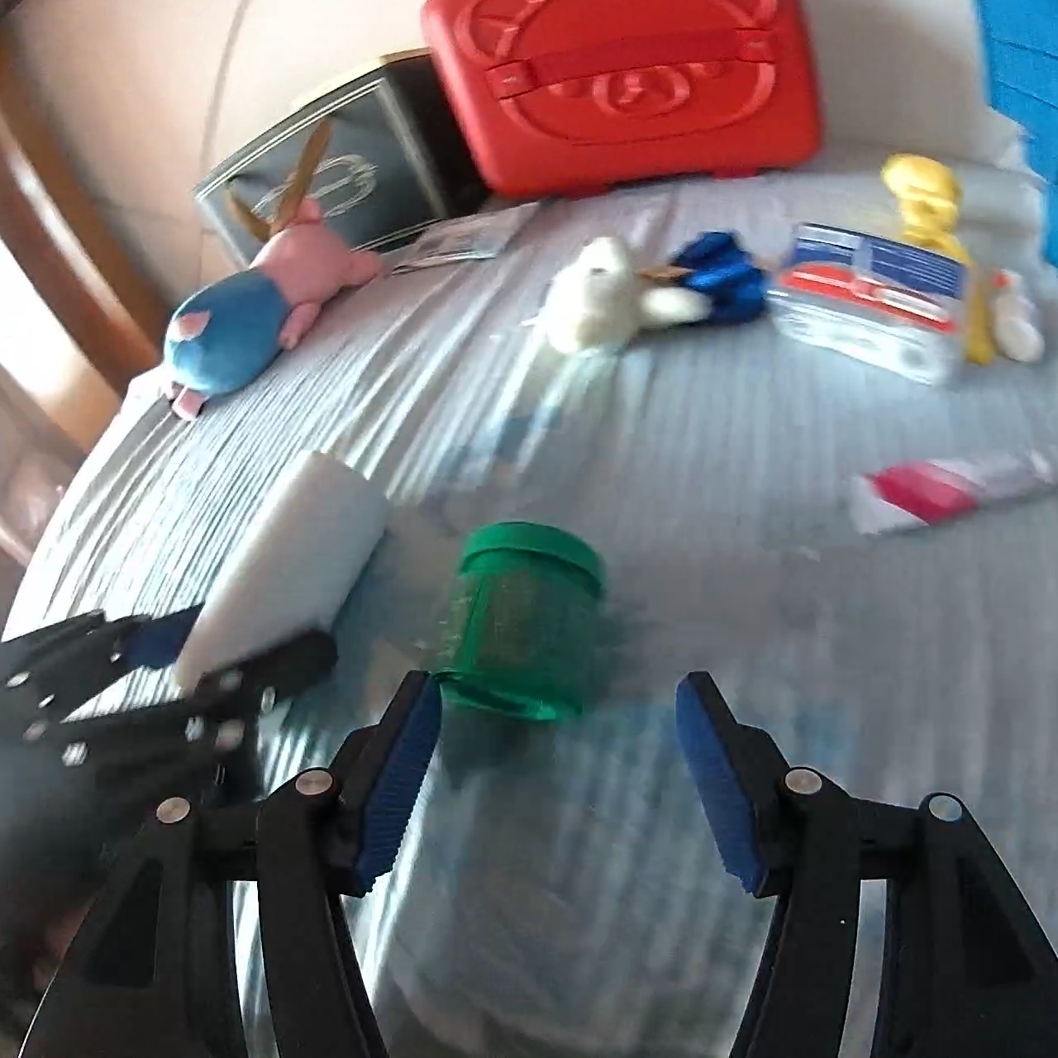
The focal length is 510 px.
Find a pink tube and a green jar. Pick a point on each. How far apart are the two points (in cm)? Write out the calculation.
Pink tube: at (956, 488), depth ≈ 12.9 cm
Green jar: at (523, 623), depth ≈ 11.8 cm
Difference in the image plane ≈ 14.3 cm
Depth difference = 12.9 − 11.8 = 1.1 cm
Distance = √(difference in the image plane² + depth difference²) = √(14.3² + 1.1²) = 14.3 cm
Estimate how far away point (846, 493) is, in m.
0.14
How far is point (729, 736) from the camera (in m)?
0.09
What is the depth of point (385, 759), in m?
0.08
